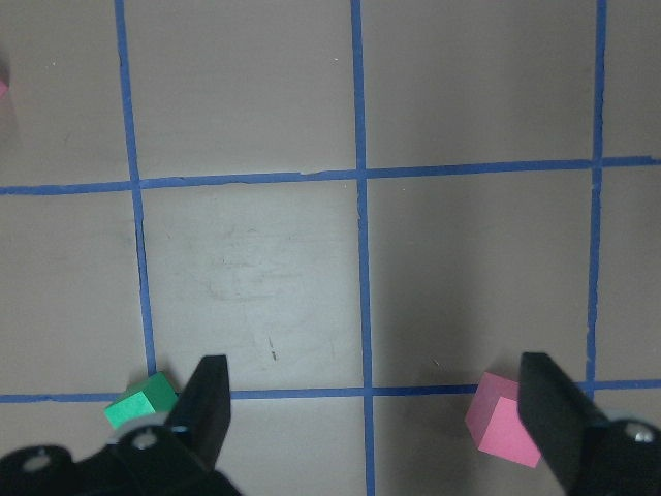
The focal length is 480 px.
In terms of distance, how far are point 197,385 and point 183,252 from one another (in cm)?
41.4

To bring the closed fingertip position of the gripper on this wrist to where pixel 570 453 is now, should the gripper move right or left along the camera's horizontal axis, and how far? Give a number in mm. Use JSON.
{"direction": "right", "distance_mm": 42}

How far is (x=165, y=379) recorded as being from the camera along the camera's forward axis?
53.4 cm

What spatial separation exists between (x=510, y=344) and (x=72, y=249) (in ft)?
1.580

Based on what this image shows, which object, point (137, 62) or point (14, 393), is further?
point (14, 393)

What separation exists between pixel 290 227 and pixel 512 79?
269 mm

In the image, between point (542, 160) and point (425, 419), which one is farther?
point (425, 419)

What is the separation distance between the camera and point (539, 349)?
518 mm

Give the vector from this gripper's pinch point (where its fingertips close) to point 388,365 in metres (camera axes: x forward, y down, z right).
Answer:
(0.366, 0.091, 0.043)

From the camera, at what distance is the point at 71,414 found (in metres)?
0.546

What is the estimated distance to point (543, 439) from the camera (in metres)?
0.126

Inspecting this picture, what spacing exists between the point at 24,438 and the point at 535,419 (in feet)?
2.022

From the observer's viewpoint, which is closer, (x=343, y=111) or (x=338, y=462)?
(x=343, y=111)

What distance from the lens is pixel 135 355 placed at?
534 millimetres

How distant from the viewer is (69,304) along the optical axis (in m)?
0.528

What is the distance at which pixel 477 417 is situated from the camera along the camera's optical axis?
496 millimetres

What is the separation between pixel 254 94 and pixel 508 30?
0.259m

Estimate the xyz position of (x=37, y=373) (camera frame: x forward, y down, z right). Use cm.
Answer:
(54.1, 14.3, -33.8)

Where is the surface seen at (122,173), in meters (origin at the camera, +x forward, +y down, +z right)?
(0.506, -0.077, -0.227)

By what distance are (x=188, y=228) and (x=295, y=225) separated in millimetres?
114

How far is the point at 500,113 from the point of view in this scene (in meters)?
0.485

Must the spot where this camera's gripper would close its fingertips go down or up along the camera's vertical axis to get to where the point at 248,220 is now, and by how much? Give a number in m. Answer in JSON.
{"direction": "up", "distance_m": 0.066}

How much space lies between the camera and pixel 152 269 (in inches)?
20.44

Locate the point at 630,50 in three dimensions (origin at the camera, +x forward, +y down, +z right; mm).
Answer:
(472, -193, 287)

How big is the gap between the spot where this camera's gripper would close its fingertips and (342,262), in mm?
353
